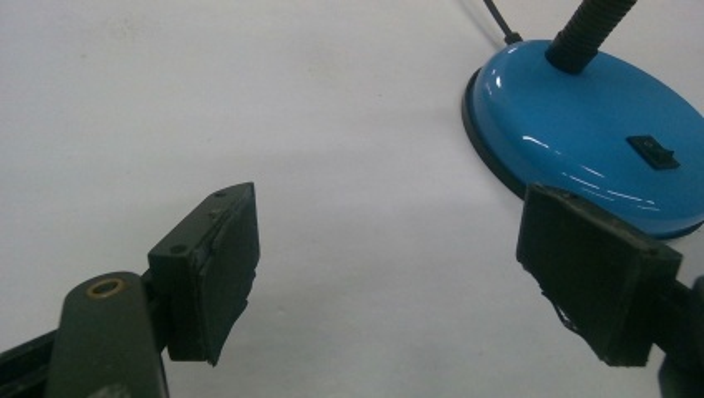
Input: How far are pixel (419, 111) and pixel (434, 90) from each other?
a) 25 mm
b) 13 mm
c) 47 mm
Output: a
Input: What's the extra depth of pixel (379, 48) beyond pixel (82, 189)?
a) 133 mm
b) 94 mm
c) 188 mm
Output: b
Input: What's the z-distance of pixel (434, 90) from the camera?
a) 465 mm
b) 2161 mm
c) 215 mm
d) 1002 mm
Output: c
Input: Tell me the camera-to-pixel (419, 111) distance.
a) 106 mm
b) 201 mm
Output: b
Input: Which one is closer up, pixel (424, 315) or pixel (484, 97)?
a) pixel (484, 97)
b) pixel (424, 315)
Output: b
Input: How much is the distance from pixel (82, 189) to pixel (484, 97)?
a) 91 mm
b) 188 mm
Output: b
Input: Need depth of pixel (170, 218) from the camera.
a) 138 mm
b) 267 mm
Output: a
